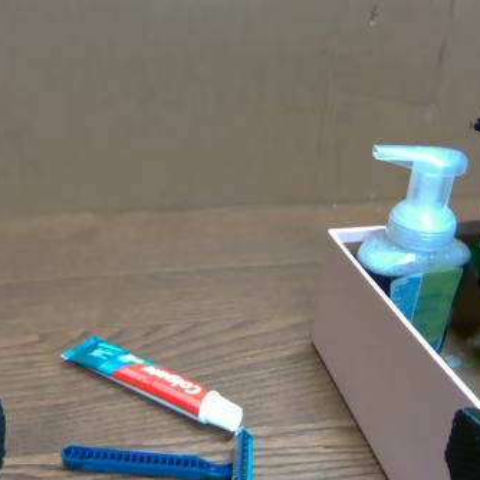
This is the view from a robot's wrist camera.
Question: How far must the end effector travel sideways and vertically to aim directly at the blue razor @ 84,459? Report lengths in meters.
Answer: 0.082 left, 0.153 down

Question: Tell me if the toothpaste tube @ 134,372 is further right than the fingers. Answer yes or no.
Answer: no

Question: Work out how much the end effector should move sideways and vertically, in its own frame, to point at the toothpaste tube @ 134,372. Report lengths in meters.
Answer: 0.063 left, 0.144 down

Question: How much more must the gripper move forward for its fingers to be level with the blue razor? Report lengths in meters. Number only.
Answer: 0.123

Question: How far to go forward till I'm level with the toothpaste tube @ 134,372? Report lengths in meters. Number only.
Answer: 0.189

